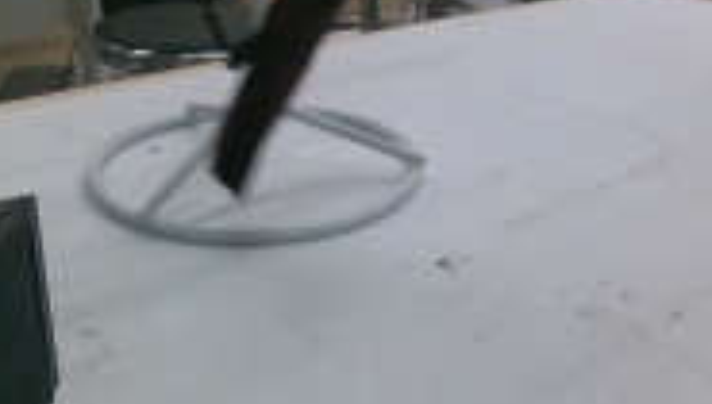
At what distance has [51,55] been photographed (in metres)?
2.44

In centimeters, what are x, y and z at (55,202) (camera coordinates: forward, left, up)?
(32.1, 11.5, 0.0)

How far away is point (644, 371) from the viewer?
230 mm

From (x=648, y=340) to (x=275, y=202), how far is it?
0.15 metres

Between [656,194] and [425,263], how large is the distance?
114 mm

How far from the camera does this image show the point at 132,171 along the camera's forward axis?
352mm

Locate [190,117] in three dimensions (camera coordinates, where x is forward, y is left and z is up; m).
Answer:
(0.397, 0.079, 0.040)

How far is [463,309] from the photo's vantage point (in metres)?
0.26

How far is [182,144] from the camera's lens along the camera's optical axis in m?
0.38

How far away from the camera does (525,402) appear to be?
0.22 m

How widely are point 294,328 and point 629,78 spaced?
310 millimetres

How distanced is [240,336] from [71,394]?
4.9cm

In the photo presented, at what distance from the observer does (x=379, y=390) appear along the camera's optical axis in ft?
0.73

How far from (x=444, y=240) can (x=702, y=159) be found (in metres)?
0.15

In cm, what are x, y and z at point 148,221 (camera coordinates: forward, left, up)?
(30.1, 7.4, -0.7)

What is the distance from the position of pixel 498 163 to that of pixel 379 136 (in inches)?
2.28

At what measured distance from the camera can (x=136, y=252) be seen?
11.30 inches

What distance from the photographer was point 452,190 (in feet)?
1.10
